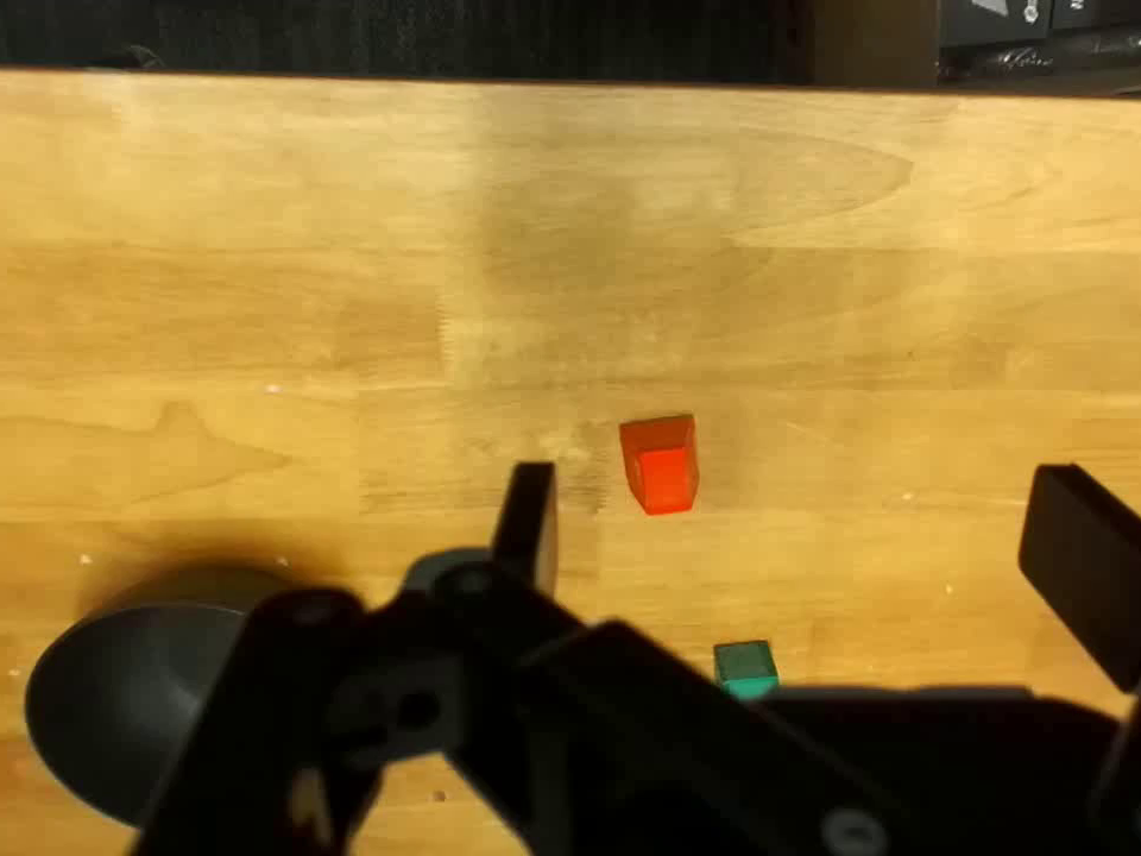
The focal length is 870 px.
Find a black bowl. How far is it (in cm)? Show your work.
Location: (125, 673)
Edge pixels: (62, 783), (201, 565)
Span in pixels = sqrt((201 - 62)**2 + (783 - 565)**2) = 259 px
Actual span ~ 13.3 cm
Depth = focal length * actual span / span in pixels = 870 * 13.3 / 259 = 44.7 cm
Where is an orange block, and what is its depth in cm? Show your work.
Location: (659, 441)
Edge pixels: (656, 418), (667, 513)
Span in pixels = sqrt((667 - 656)**2 + (513 - 418)**2) = 96 px
Actual span ~ 5.0 cm
Depth = focal length * actual span / span in pixels = 870 * 5.0 / 96 = 45.3 cm
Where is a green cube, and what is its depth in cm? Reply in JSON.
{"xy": [743, 658], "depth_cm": 52.7}
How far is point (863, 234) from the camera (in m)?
0.430
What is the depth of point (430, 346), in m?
0.438
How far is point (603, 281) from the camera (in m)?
0.430
